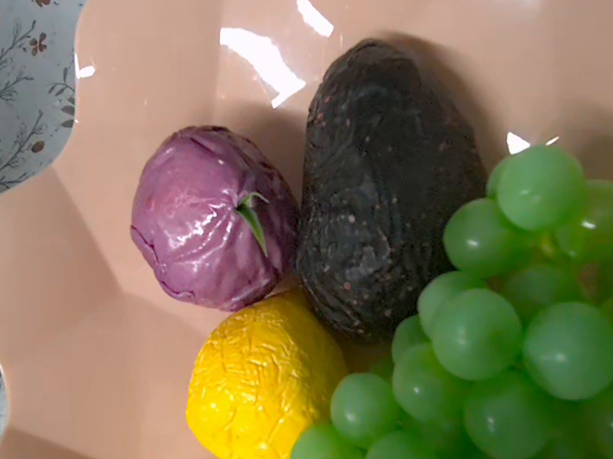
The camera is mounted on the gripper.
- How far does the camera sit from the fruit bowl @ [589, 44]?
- 168 millimetres
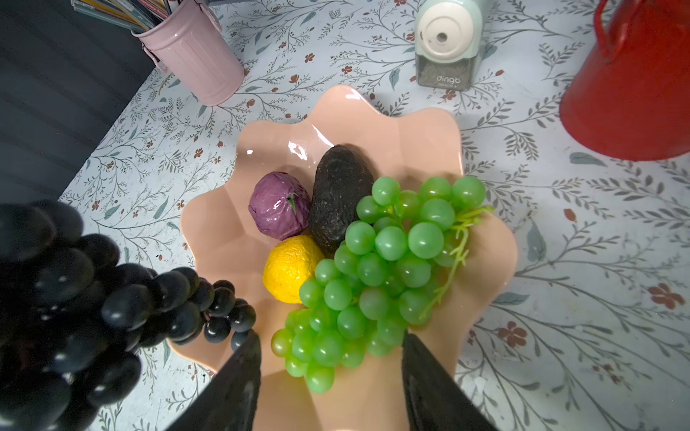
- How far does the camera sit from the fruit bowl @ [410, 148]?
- 201 millimetres
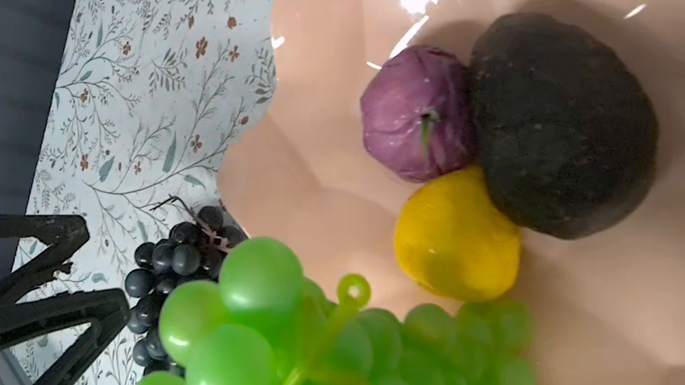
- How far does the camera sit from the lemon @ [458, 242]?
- 185 millimetres
